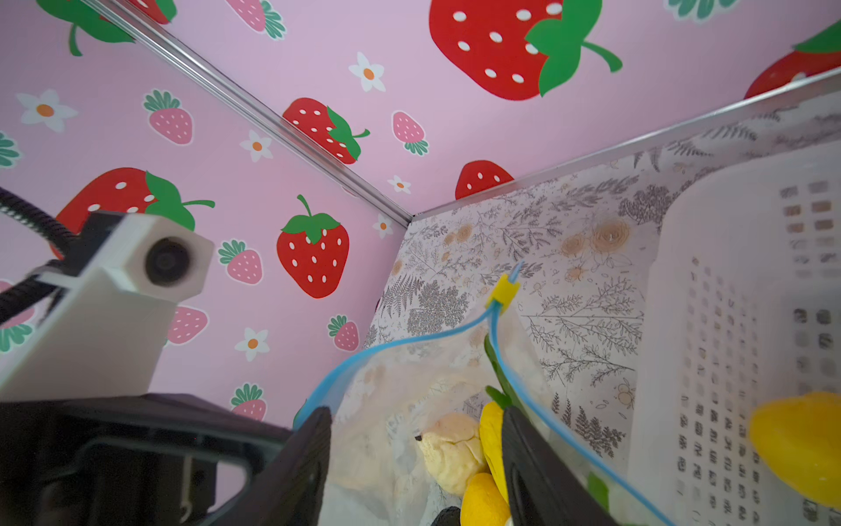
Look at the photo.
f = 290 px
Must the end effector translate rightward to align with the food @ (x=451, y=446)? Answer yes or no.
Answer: Yes
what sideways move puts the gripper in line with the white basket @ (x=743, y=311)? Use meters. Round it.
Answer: 0.23 meters right
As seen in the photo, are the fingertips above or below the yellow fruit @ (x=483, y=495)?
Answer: Above
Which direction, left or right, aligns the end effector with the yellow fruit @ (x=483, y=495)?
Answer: Right
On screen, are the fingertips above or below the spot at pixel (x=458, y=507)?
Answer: Above
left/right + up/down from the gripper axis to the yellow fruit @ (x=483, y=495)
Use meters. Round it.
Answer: 0.06 meters right, 0.21 meters down
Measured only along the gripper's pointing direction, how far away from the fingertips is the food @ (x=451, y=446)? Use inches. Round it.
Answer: Roughly 5 inches
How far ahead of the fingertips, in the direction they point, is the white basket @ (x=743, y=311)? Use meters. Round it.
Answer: Roughly 0.10 meters
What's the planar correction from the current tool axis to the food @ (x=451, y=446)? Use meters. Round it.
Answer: 0.04 meters right, 0.20 meters down
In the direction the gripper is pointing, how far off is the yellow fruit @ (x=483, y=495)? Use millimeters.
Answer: Roughly 80 millimeters
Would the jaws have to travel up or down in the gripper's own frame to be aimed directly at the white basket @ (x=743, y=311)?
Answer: Down
